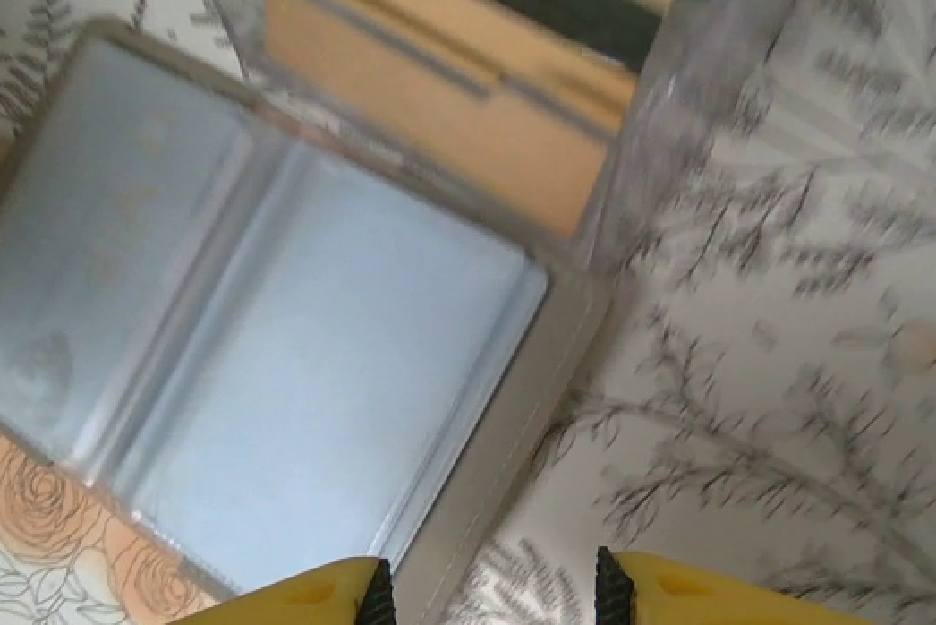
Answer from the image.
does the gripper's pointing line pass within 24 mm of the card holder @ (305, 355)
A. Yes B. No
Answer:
B
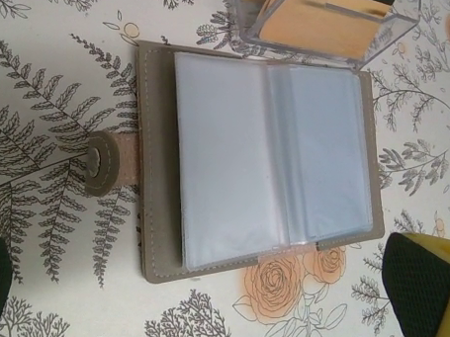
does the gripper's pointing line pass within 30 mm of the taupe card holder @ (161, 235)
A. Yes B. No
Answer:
B
